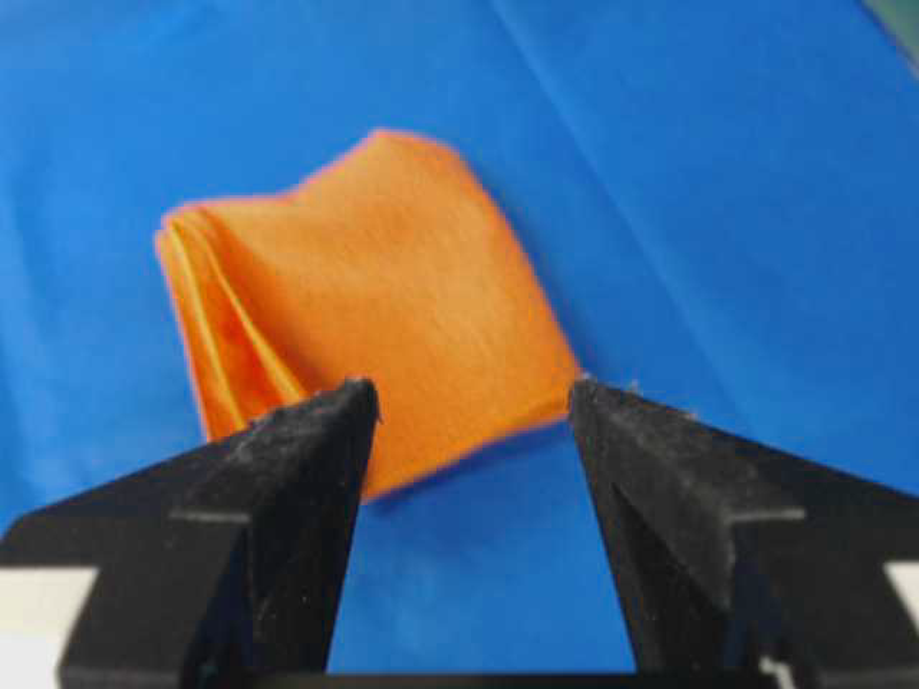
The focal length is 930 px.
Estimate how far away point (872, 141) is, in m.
0.429
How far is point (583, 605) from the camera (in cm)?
34.0
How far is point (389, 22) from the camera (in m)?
0.472
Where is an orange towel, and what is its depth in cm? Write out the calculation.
Position in the image: (384, 272)
Endpoints: (194, 384), (525, 256)
Span in the image = sqrt((525 - 194)^2 + (384 - 256)^2) = 355 px
Physical span ≈ 14.6 cm
Distance from the camera = focal length * physical span / span in the image = 930 * 14.6 / 355 = 38.2 cm
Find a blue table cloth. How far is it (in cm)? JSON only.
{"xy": [697, 165], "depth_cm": 42.6}
